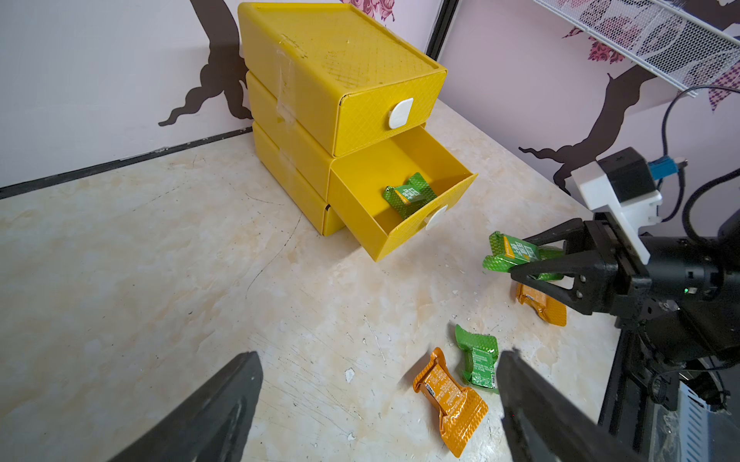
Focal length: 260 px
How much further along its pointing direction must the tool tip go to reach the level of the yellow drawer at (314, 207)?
Approx. 278 mm.
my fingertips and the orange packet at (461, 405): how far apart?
Approx. 277 mm.
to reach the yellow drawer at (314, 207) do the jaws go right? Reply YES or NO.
NO.
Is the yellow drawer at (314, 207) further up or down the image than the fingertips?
Up.
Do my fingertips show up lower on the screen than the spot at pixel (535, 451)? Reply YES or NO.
NO.
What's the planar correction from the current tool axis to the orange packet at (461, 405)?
103 mm right, then 229 mm down.
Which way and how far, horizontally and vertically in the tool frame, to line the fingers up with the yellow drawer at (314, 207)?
83 mm left, then 64 mm down.
